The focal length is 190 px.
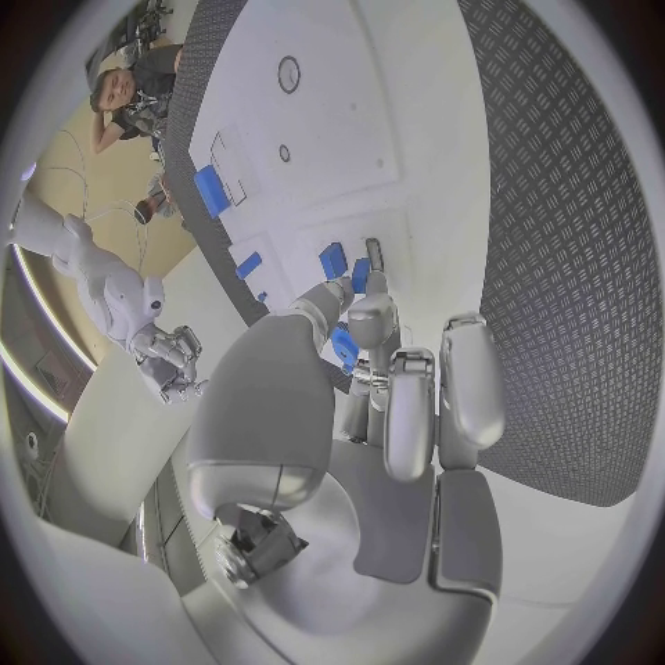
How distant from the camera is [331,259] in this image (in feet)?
0.474

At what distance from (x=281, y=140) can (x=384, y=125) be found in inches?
3.46

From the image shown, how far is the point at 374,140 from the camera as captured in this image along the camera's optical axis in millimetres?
87

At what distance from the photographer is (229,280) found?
0.495 meters

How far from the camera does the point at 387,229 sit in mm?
120

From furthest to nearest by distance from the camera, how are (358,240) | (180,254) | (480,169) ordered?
(180,254), (358,240), (480,169)

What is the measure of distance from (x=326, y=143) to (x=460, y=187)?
8.8cm

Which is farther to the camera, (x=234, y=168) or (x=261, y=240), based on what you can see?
(x=261, y=240)

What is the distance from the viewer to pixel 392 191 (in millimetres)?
103

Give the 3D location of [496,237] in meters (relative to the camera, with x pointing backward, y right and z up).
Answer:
(-0.083, 0.097, 0.046)

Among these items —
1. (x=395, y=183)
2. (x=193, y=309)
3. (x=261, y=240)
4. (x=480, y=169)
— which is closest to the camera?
(x=480, y=169)

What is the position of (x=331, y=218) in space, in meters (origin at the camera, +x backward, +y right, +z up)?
(-0.142, -0.003, 0.075)

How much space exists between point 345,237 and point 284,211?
0.245 ft

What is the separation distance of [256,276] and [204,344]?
1.123 m

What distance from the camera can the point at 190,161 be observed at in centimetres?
24.7

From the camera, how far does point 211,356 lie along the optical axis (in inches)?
43.81

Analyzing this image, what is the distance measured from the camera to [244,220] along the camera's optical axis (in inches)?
9.12

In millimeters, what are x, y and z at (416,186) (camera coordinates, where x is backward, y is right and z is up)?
(-93, 48, 71)

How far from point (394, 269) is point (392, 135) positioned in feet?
0.247

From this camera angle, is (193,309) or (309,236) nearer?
(309,236)

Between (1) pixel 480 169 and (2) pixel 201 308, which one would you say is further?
(2) pixel 201 308

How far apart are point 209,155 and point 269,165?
5.81 inches

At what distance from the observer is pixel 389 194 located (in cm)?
10.5
